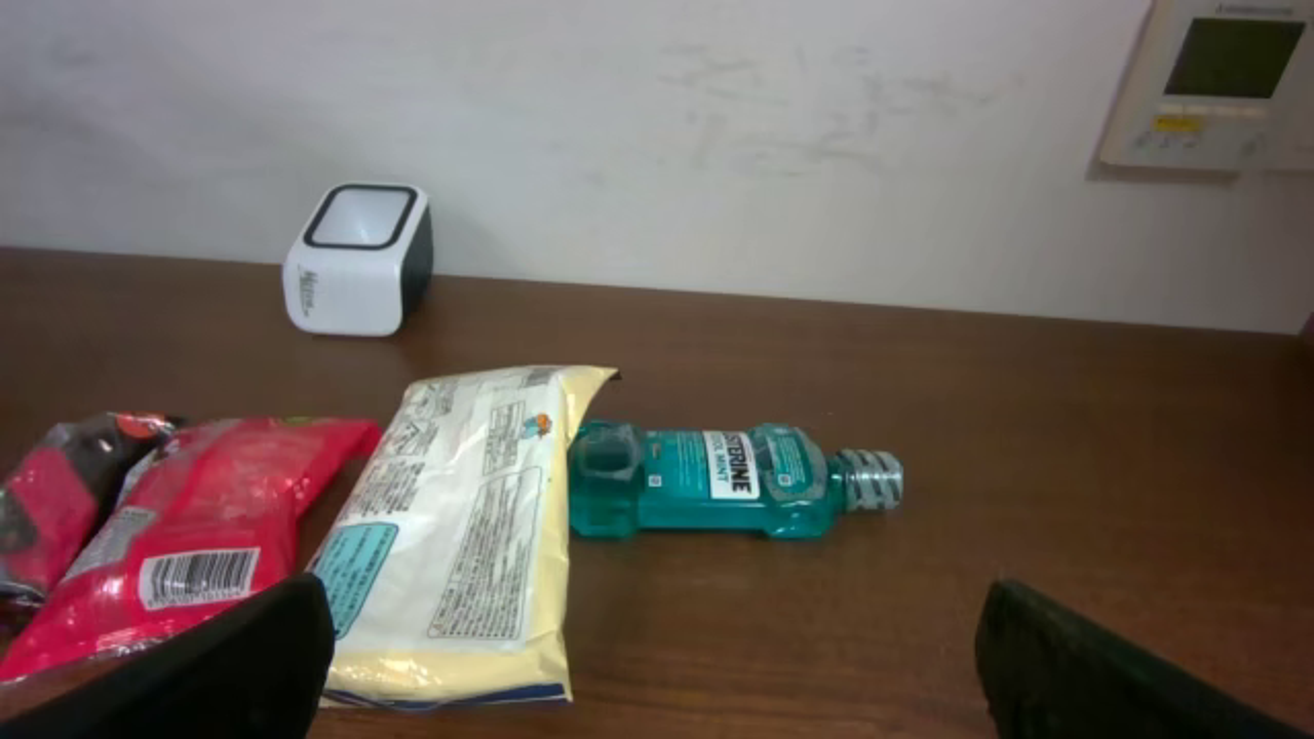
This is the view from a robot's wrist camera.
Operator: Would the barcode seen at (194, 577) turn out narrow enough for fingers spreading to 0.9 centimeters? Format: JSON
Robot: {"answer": false}
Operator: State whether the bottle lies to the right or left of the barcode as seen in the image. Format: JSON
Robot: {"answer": "right"}
